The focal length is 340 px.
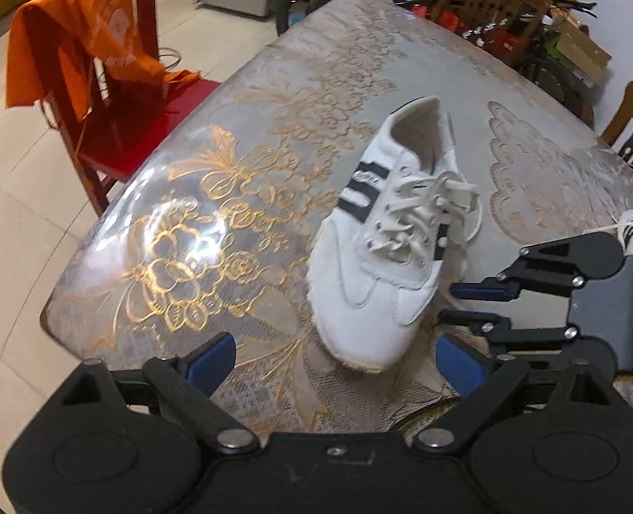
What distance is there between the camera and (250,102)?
0.329 meters

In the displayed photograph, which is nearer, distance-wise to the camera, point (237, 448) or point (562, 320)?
point (237, 448)

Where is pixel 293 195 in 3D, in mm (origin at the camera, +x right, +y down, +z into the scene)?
(-20, -52, 286)

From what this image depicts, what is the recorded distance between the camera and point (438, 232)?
22.8 cm

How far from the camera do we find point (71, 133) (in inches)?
23.13

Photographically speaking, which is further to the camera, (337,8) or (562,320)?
(337,8)

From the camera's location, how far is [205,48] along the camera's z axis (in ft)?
4.902

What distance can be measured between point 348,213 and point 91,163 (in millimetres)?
718

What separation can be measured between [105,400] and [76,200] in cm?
124.6

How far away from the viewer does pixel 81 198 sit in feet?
3.253

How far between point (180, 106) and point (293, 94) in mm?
555

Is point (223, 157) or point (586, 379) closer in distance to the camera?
point (586, 379)

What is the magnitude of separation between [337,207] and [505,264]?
19.8 centimetres

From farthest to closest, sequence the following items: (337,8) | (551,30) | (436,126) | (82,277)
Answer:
1. (551,30)
2. (337,8)
3. (436,126)
4. (82,277)

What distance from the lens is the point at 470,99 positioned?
1.496ft

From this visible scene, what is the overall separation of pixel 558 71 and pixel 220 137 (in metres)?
1.811

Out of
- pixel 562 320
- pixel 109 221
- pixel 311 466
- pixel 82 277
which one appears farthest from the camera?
pixel 562 320

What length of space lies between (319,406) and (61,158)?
4.601ft

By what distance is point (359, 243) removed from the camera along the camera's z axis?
22.3 cm

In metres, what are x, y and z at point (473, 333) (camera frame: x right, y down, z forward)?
(0.116, 0.057, 0.229)

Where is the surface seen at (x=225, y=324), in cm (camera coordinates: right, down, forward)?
(-6.2, 4.6, 22.5)

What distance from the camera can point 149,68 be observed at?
63.2cm

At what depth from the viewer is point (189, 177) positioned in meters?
0.270
